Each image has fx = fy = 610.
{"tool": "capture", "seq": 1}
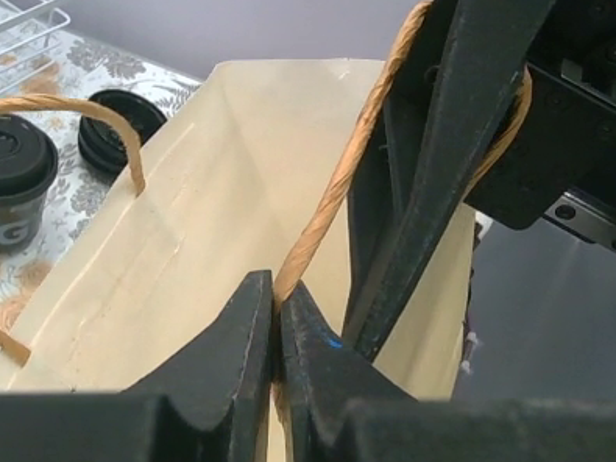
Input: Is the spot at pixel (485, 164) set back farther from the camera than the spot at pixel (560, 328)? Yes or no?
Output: No.
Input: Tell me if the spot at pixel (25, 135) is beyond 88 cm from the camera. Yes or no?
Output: No.
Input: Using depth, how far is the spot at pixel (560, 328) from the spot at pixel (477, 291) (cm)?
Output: 10.3
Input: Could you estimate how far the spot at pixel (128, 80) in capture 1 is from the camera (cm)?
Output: 69.8
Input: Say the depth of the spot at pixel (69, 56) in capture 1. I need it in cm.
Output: 68.9
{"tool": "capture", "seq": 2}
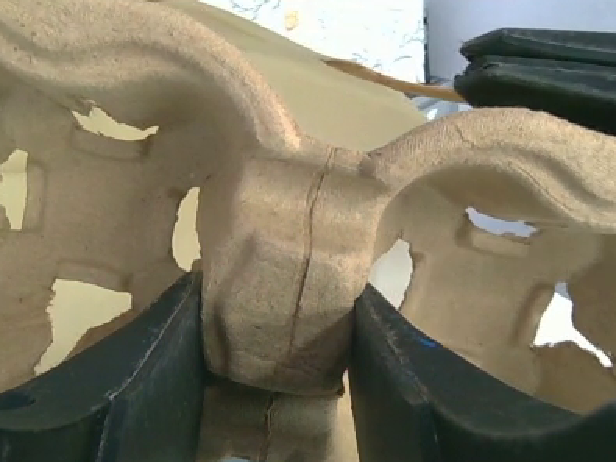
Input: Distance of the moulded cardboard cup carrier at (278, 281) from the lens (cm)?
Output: 12.2
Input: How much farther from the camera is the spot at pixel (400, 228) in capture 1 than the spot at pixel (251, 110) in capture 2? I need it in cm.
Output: 2.4
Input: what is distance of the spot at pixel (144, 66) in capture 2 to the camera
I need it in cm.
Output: 11.2
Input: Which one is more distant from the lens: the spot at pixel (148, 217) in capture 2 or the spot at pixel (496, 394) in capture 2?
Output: spot at pixel (148, 217) in capture 2
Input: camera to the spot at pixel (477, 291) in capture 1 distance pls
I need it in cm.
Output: 67.8
